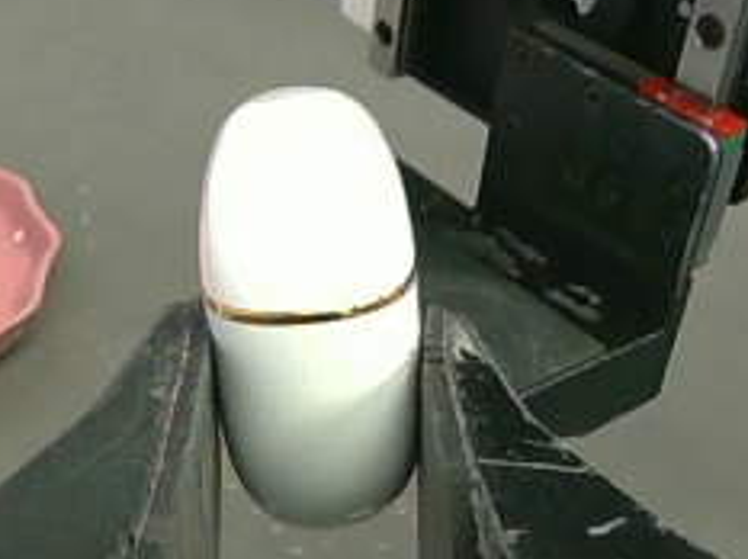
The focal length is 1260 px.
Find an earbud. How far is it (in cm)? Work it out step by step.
Position in the image: (313, 306)
Endpoints: (293, 91), (329, 524)
Size in pixels = √((329 − 293)² + (524 − 91)²) = 434 px
Actual size ≈ 4.6 cm
Depth = focal length × actual size ÷ size in pixels = 1260 × 4.6 ÷ 434 = 13.4 cm
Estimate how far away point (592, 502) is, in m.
0.09
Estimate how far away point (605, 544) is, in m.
0.08
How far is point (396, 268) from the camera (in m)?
0.13
